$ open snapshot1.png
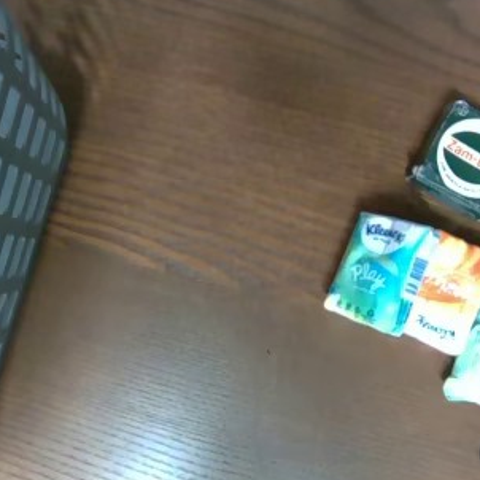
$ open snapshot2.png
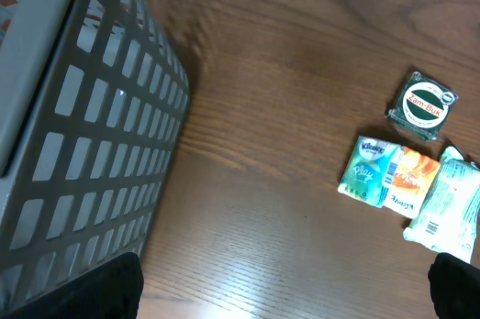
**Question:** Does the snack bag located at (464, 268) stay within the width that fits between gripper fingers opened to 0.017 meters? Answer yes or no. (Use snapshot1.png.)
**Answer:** No.

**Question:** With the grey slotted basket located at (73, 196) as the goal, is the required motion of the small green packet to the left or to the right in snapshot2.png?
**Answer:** left

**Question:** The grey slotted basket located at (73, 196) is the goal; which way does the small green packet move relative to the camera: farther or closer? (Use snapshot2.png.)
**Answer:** closer

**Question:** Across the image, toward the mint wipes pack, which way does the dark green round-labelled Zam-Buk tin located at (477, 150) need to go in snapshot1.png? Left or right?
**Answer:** left

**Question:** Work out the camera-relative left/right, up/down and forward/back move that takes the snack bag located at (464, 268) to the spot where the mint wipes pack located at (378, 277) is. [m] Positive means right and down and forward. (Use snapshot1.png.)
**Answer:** (-0.062, +0.006, -0.011)

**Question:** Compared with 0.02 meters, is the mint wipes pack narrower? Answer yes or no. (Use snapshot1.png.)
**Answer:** No.

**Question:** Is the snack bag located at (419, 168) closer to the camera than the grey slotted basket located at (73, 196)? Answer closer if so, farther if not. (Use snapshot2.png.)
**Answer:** farther

